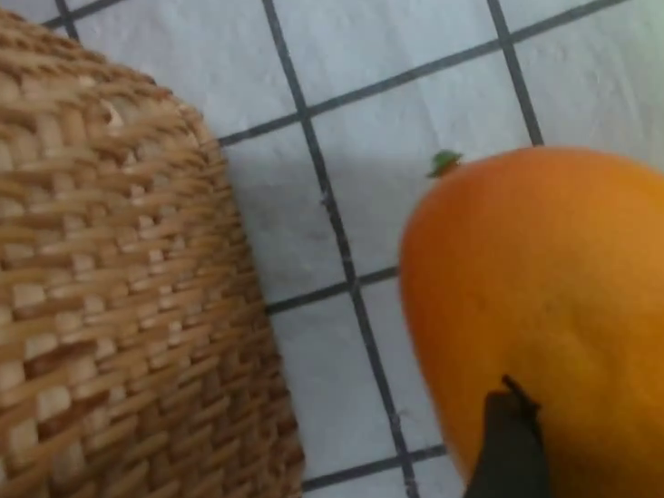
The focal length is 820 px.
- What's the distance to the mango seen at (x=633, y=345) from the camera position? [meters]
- 0.105 m
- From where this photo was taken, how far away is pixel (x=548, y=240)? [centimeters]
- 11.5 cm
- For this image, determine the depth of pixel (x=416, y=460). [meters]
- 0.186 m
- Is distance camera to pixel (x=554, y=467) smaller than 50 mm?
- nope
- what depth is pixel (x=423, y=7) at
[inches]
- 7.5 in
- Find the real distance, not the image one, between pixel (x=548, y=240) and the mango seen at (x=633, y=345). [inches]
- 0.8 in
